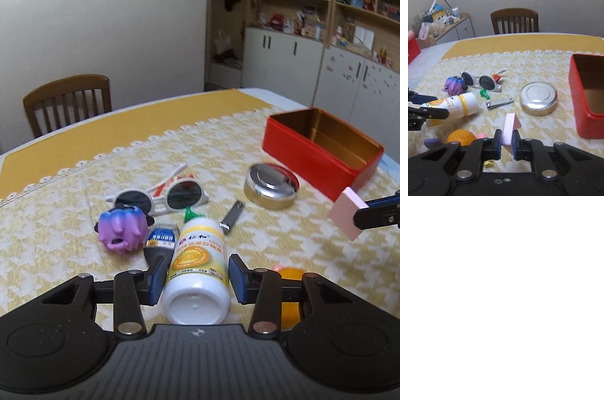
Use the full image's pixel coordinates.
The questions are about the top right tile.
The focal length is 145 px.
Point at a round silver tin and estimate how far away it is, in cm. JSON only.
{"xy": [538, 98], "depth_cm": 26.8}
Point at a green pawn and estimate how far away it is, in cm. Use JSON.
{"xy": [484, 93], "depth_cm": 32.4}
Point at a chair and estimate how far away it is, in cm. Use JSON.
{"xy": [512, 18], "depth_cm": 108.1}
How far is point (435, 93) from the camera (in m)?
0.37
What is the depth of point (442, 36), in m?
0.78
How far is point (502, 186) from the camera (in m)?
0.05
